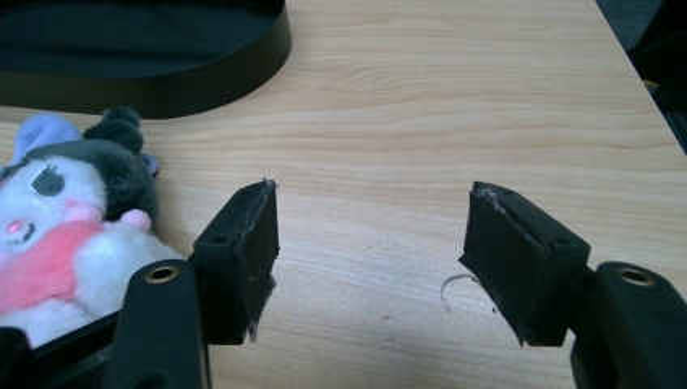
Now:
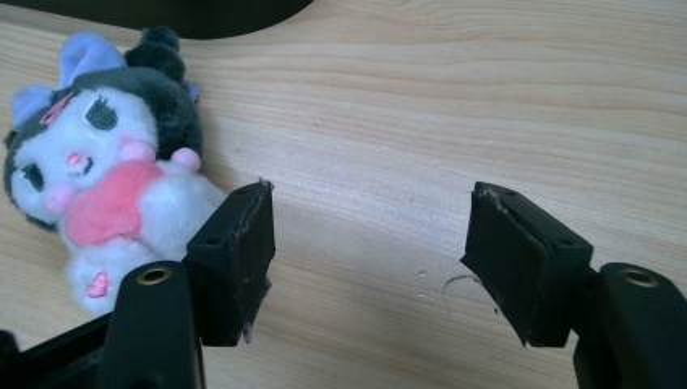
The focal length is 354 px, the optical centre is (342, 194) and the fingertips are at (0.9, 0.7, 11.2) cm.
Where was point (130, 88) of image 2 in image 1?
[81, 156]
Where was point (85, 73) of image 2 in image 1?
[37, 147]
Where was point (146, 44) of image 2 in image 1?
[106, 122]
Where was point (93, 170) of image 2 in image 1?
[33, 237]
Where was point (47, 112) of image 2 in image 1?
out of view
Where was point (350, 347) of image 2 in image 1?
out of view
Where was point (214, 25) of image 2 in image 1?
[175, 104]
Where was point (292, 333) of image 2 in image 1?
out of view
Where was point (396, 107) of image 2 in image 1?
[349, 162]
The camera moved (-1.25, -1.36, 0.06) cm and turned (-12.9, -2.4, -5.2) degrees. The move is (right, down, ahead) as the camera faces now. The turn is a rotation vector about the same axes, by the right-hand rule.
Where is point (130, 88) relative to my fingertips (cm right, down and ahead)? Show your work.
Match in image 1: (81, 156)
Lens distortion: small
Without the rotation = (81, 156) rotated by (12.9, 2.4, 5.2) degrees = (97, 50)
Shift in y = 50 - 88 = -38 px
Pixels from centre = 50 - 194 = -144 px
Depth = (focal length * move down - pixels from centre * move ahead) / shift = (354 * (-1.36) - (-144) * 0.06) / (-38) = (-481.44 - (-8.64)) / (-38) = -472.8 / (-38) = 12.4 cm
Right of the camera = (x - centre x) * depth / focal length = (130 - 342) * 12.4 / 354 = -7.4 cm
Down from the camera = (y - centre y) * depth / focal length = (88 - 194) * 12.4 / 354 = -3.7 cm
From the fingertips = (right, down, depth) - fingertips = (-7.4, -3.7, 12.4) - (0.9, 0.7, 11.2) = (-8.3, -4.4, 1.2) cm
If I closed now, would that point be between the fingertips? no
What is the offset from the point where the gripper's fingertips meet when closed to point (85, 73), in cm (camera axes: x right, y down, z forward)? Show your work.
Match in image 1: (37, 147)
Lens distortion: small
Without the rotation = (37, 147) rotated by (12.9, 2.4, 5.2) degrees = (52, 37)
Shift in y = 37 - 73 = -36 px
Pixels from centre = 37 - 194 = -157 px
Depth = (focal length * move down - pixels from centre * move ahead) / shift = (354 * (-1.36) - (-157) * 0.06) / (-36) = (-481.44 - (-9.42)) / (-36) = -472.02 / (-36) = 13.1 cm
Right of the camera ~ -9.7 cm
Down from the camera ~ -4.5 cm
From the fingertips = (right, down, depth) - fingertips = (-9.7, -4.5, 13.1) - (0.9, 0.7, 11.2) = (-10.6, -5.2, 1.9) cm
If I closed now, would that point be between the fingertips? no
